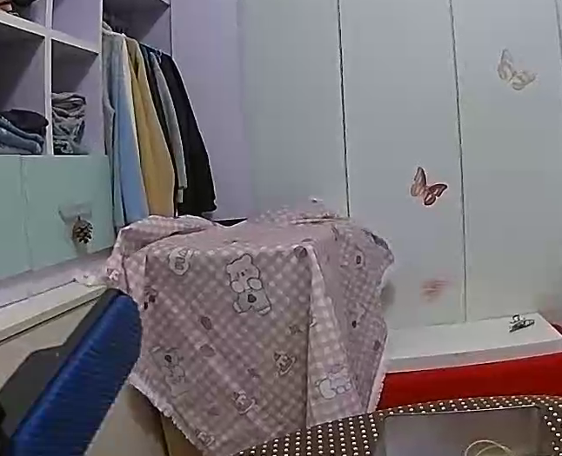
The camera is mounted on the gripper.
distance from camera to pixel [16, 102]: 111.3 centimeters
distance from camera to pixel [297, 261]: 112.6 centimeters
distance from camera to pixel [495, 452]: 43.4 centimeters
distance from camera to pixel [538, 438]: 41.4 centimeters
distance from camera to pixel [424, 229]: 176.4 centimeters
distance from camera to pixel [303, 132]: 179.7 centimeters
